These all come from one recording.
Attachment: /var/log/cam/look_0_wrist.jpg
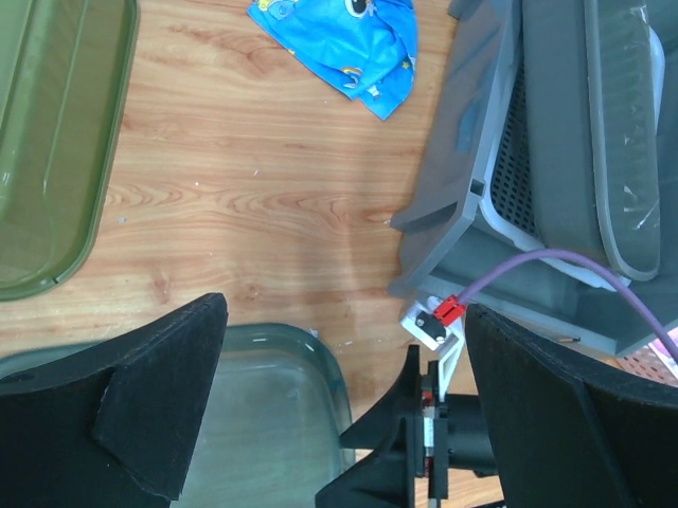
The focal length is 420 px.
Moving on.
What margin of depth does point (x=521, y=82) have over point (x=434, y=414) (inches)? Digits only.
3.8
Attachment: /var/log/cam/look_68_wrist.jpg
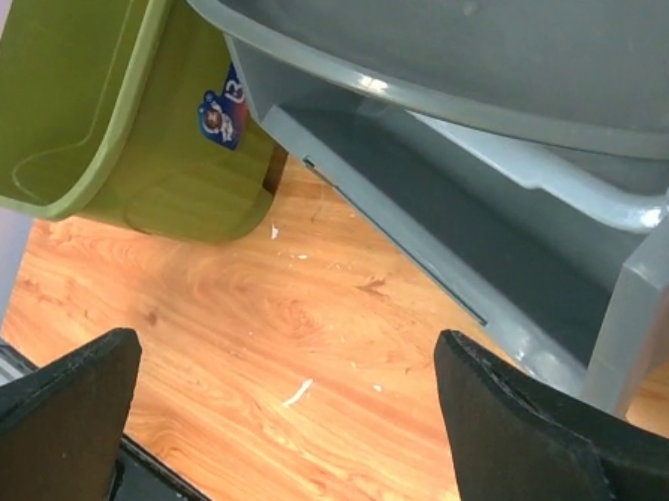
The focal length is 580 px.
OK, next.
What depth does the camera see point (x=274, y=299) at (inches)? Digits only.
18.7
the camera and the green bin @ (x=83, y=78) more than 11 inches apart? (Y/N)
Y
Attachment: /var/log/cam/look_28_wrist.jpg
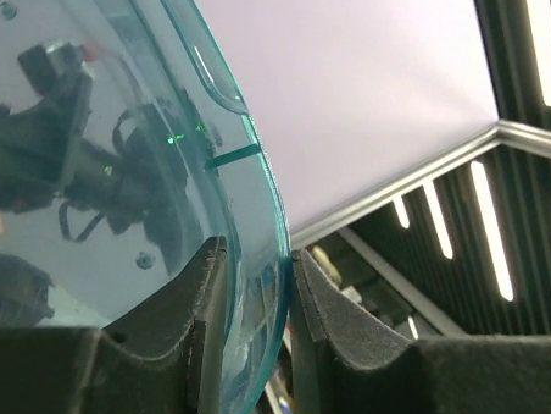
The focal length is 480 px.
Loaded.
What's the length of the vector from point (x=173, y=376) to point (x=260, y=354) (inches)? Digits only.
2.9
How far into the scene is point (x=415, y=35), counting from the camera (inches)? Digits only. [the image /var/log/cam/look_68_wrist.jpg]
10.2
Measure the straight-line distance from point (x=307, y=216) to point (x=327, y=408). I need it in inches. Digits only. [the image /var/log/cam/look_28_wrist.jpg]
30.6
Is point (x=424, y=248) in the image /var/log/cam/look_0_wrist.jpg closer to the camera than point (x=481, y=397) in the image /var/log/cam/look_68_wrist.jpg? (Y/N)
N
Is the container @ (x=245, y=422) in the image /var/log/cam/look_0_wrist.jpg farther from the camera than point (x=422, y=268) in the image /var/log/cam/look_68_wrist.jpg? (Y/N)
Y
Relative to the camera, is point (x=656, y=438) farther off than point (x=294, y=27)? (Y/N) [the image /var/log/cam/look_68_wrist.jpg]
N
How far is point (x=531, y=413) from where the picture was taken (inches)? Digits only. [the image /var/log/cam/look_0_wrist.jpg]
3.7
